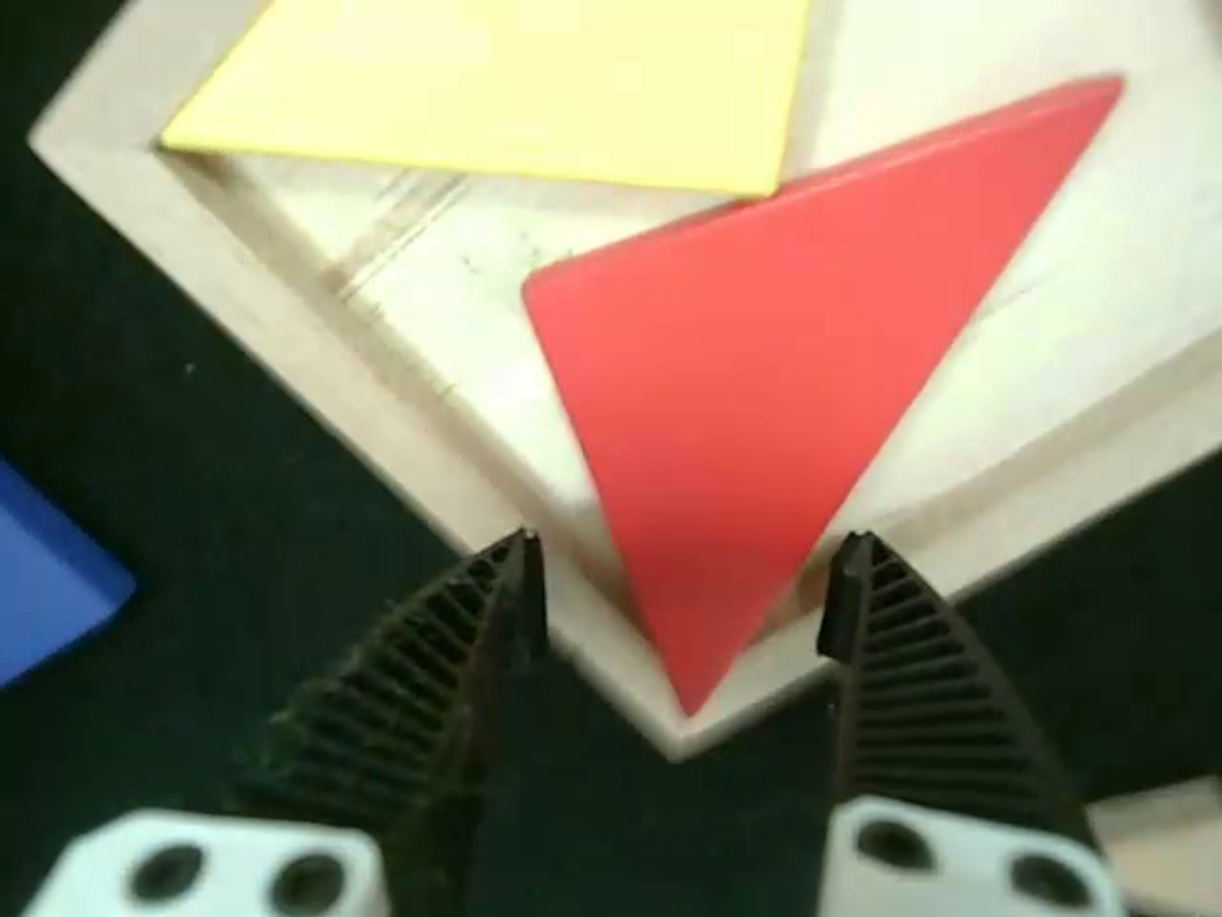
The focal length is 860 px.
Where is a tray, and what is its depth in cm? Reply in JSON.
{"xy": [287, 249], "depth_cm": 11.2}
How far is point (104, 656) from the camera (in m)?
0.14
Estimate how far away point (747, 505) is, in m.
0.12
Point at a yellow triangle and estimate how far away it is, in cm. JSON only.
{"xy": [514, 88], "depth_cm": 9.8}
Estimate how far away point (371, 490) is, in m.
0.13
